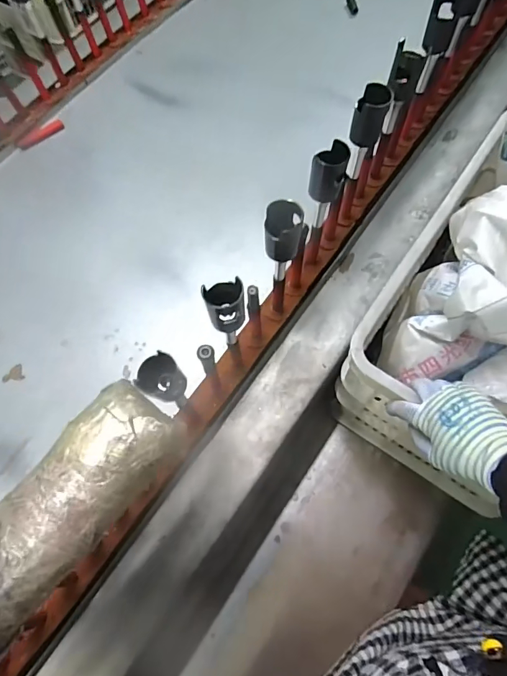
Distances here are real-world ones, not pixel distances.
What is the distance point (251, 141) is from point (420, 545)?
83.4cm

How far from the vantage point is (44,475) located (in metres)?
0.32

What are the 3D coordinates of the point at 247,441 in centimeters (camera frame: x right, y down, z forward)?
(-0.9, 15.2, 63.7)

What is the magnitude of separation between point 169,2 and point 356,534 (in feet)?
4.12

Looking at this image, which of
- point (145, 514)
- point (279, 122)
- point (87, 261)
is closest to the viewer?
point (145, 514)

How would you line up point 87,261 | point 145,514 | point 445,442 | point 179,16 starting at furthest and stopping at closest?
point 179,16 > point 87,261 > point 145,514 > point 445,442

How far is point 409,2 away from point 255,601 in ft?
4.44

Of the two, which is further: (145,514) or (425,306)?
(425,306)

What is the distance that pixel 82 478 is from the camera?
1.041ft

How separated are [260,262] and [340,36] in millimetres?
651

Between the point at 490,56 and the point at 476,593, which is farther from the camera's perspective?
the point at 490,56

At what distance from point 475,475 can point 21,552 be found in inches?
17.11

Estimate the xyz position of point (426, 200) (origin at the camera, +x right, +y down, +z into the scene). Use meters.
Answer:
(0.323, -0.256, 0.813)

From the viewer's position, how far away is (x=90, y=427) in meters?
0.33

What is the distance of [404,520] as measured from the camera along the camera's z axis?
0.77 meters

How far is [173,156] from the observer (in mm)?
896

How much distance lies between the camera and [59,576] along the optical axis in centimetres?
30.6

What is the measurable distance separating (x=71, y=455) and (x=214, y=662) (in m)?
0.57

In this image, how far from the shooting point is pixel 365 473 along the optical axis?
2.666 feet

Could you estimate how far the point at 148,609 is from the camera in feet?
1.84

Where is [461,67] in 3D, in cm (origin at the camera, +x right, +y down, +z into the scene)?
(43.8, -57.0, 91.7)

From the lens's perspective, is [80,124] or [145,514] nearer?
[145,514]

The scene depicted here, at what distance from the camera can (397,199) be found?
2.705ft
